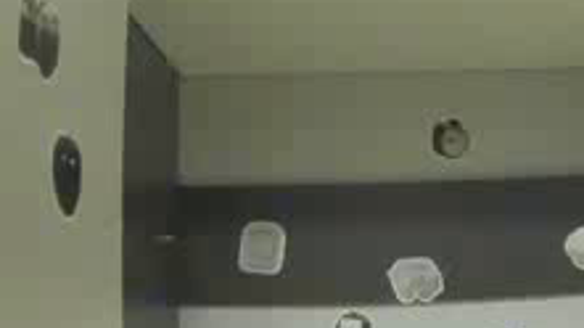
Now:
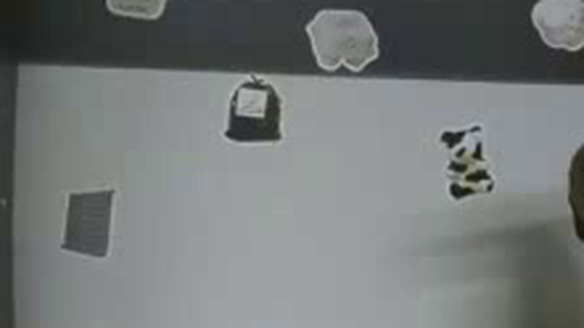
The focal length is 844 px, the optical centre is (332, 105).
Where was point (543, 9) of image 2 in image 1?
[574, 239]
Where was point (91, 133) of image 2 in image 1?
out of view
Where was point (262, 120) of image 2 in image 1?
out of view
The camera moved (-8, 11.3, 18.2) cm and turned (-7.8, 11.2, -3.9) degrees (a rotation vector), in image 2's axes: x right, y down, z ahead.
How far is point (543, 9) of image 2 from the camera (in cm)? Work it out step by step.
Match in image 1: (574, 239)
Lens distortion: too large to triangulate
Estimated depth ≈ 54.6 cm
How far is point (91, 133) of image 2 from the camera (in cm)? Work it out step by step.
Match in image 1: out of view, so can't triangulate
Estimated depth ≈ 48.9 cm
